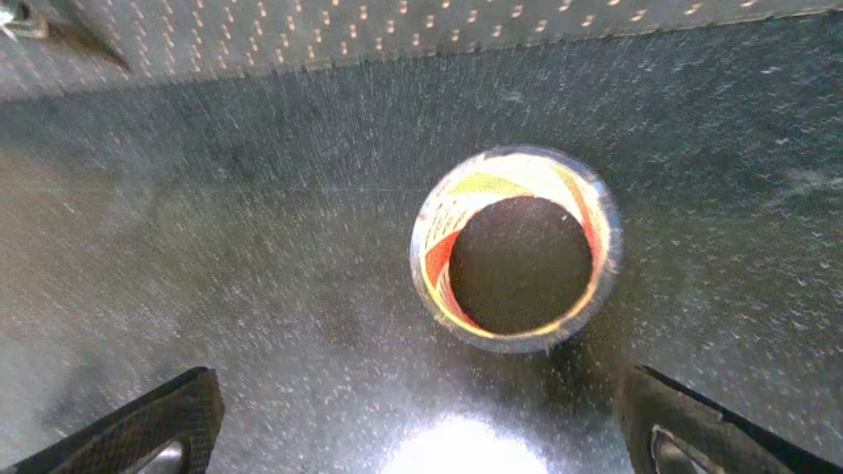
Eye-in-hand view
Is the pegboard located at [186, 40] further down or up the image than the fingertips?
In the image, the pegboard located at [186, 40] appears further up.
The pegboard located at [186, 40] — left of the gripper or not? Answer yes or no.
yes
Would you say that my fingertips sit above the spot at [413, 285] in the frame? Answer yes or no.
No.
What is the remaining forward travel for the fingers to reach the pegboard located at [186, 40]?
Roughly 26.6 cm ahead of the tips.
